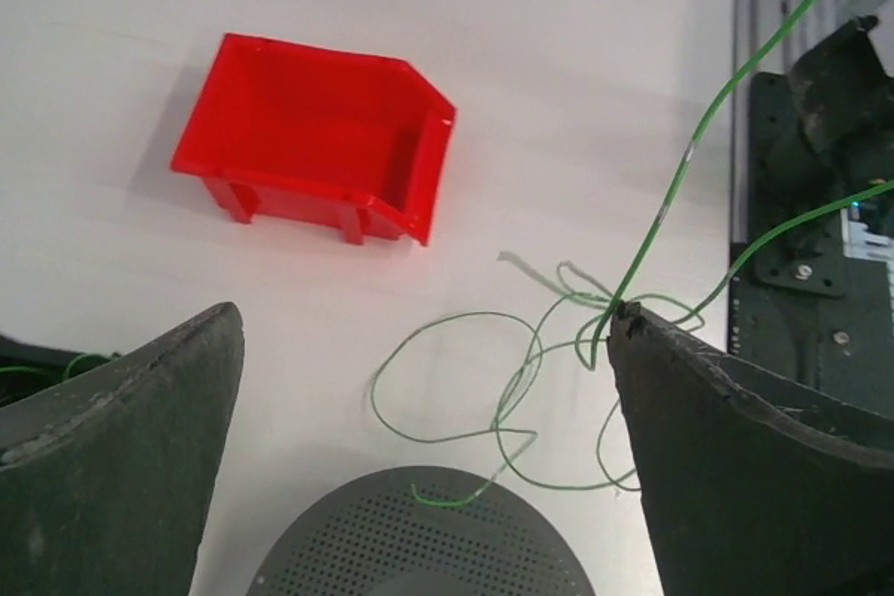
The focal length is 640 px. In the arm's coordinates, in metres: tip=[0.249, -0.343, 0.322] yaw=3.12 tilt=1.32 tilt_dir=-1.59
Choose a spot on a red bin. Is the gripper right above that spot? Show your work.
Red bin: at (315, 136)
Spot straight below the gripper: (428, 463)
Error right in the image ≈ -0.094 m
Error up in the image ≈ 0.257 m
Image right, in the arm's axes = (cos(yaw), sin(yaw)) = (cos(3.12), sin(3.12)) = (-1.000, 0.022)
Image up, in the arm's axes = (-sin(yaw), cos(yaw)) = (-0.022, -1.000)
Move = error right × image right + error up × image up = -0.094 × (-1.000, 0.022) + 0.257 × (-0.022, -1.000) = (0.088, -0.259) m
New position = tip + move = (0.249, -0.343) + (0.088, -0.259) = (0.337, -0.602) m
Length of the move = √(0.088² + (-0.259)²) = 0.274 m
Lined up (within 0.02 m)? 0.274 ≥ 0.02, so no
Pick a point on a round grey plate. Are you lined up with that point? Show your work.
Round grey plate: at (373, 544)
Spot straight below the gripper: (428, 463)
Error right in the image ≈ -0.030 m
Error up in the image ≈ -0.050 m
Image right, in the arm's axes = (cos(yaw), sin(yaw)) = (cos(3.12), sin(3.12)) = (-1.000, 0.022)
Image up, in the arm's axes = (-sin(yaw), cos(yaw)) = (-0.022, -1.000)
Move = error right × image right + error up × image up = -0.030 × (-1.000, 0.022) + (-0.050) × (-0.022, -1.000) = (0.031, 0.049) m
New position = tip + move = (0.249, -0.343) + (0.031, 0.049) = (0.280, -0.294) m
Length of the move = √(0.031² + 0.049²) = 0.058 m
Lined up (within 0.02 m)? 0.058 ≥ 0.02, so no
